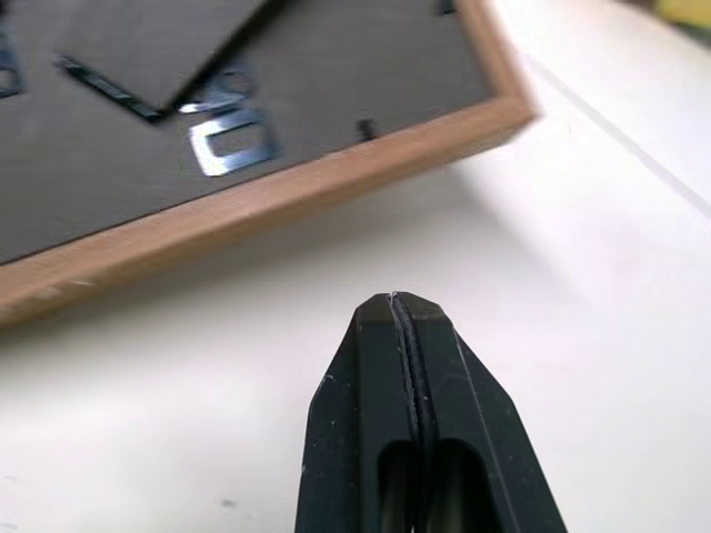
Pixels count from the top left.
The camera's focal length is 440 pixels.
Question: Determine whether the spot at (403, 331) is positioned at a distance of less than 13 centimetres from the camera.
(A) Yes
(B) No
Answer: A

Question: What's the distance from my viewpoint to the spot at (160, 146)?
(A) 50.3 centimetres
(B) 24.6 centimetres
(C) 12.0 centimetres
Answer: C

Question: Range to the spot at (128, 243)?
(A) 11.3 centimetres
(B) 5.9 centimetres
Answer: A

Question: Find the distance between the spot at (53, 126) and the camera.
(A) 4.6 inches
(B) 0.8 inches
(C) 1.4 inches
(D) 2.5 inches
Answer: A

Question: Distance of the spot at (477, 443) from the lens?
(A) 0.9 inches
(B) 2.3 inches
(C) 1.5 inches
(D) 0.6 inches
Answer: B

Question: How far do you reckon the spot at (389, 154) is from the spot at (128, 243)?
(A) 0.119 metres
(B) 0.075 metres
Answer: B

